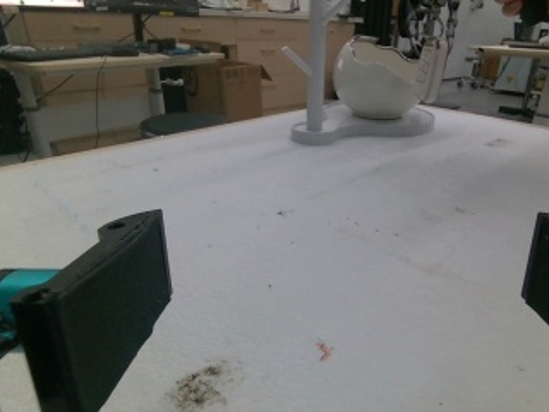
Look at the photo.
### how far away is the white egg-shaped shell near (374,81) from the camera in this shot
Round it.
0.48 metres

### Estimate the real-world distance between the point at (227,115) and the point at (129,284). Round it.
2.32 metres

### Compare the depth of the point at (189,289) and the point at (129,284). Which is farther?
The point at (189,289)

